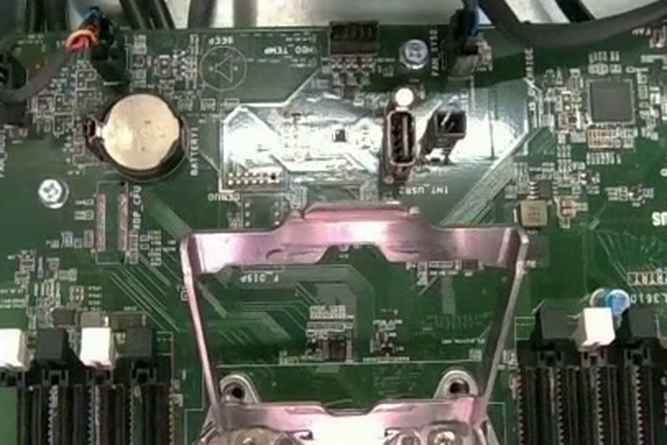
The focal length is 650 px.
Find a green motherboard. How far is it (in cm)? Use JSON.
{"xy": [666, 168], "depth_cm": 17.0}
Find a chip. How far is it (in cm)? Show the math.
Location: (610, 97)
Endpoints: (588, 100), (633, 100)
Apparent size = 633 - 588 = 45 px
Real size: about 1.2 cm
Depth = focal length * real size / apparent size = 650 * 1.2 / 45 = 17.3 cm
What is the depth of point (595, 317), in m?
0.147
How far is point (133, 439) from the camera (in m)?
0.160
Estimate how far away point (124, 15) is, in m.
0.188
